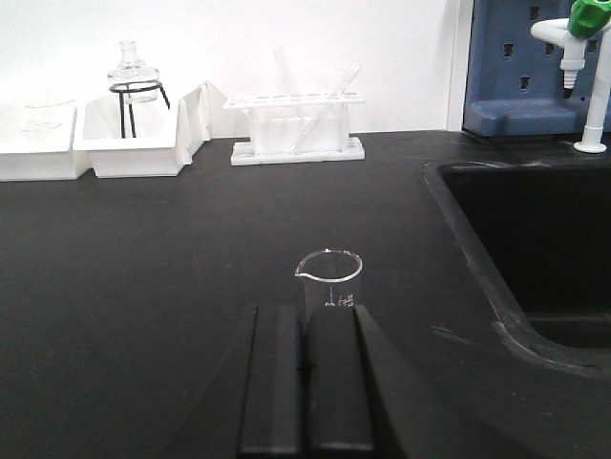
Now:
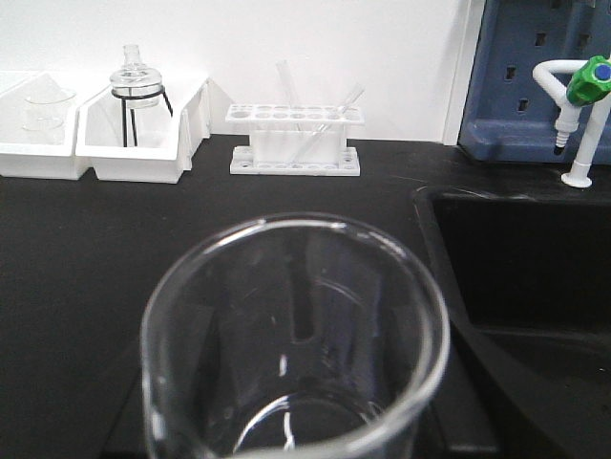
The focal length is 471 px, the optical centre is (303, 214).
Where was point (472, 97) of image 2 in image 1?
[472, 77]
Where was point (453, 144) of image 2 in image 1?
[458, 130]
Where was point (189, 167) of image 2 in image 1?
[189, 161]
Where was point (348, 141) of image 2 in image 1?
[351, 134]
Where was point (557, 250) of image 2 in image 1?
[579, 219]
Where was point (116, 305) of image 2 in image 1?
[112, 273]
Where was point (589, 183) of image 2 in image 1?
[603, 148]
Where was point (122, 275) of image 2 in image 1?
[119, 249]
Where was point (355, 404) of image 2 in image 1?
out of view
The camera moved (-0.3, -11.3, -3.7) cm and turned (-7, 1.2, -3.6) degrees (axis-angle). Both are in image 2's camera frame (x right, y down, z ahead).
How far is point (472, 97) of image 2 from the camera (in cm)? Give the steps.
Same point in image 1: (472, 77)
Lens distortion: small
Without the rotation = (472, 77) rotated by (7, -1.2, 3.6) degrees = (478, 25)
Shift in y = 25 - 97 = -72 px
Pixels from centre = 25 - 214 = -189 px
Depth = (focal length × move down - pixels from centre × move ahead) / shift = (471 × (-11.3) - (-189) × (-3.7)) / (-72) = (-5322.3 - 699.3) / (-72) = -6021.6 / (-72) = 83.6 cm
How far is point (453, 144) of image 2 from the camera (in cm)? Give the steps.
Same point in image 1: (458, 130)
Lens distortion: small
Without the rotation = (458, 130) rotated by (7, -1.2, 3.6) degrees = (458, 80)
Shift in y = 80 - 144 = -64 px
Pixels from centre = 80 - 214 = -134 px
Depth = (focal length × move down - pixels from centre × move ahead) / shift = (471 × (-11.3) - (-134) × (-3.7)) / (-64) = (-5322.3 - 495.8) / (-64) = -5818.1 / (-64) = 90.9 cm
